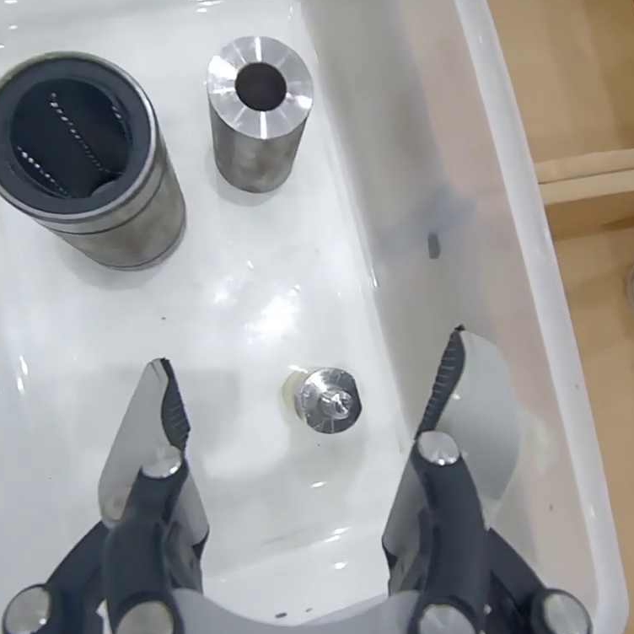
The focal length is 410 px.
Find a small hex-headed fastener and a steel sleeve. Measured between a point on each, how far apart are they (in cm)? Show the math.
Small hex-headed fastener: pixel (328, 411), depth ~ 14.7 cm
Steel sleeve: pixel (260, 126), depth ~ 14.3 cm
Gap across the image ~ 10.5 cm
Depth gap = 14.7 - 14.3 = 0.4 cm
Distance = sqrt(gap across the image**2 + depth gap**2) = sqrt(10.5**2 + 0.4**2) = 10.5 cm
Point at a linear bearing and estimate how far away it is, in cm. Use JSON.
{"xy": [79, 174], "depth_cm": 15.8}
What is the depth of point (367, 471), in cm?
20.4
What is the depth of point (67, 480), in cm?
18.2
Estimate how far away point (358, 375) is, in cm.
20.3
